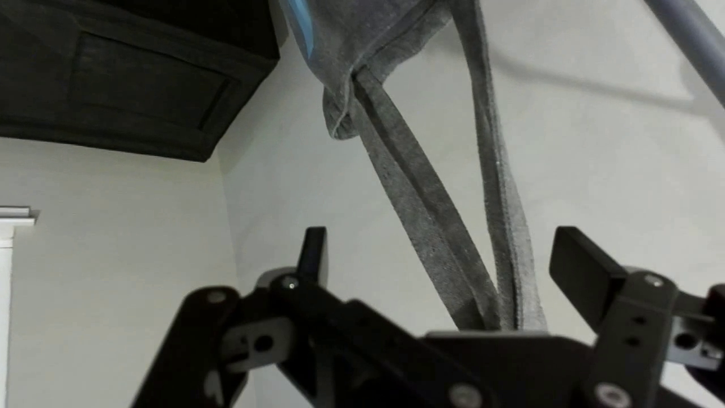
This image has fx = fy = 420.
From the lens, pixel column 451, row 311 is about 0.268 m away.
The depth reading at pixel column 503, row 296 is 0.228 m.
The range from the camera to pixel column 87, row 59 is 0.923 m.
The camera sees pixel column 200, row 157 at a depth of 1.275 m.
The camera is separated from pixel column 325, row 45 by 0.317 m.
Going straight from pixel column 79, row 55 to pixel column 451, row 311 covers 1.019 m.
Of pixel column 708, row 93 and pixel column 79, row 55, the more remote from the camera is pixel column 79, row 55.
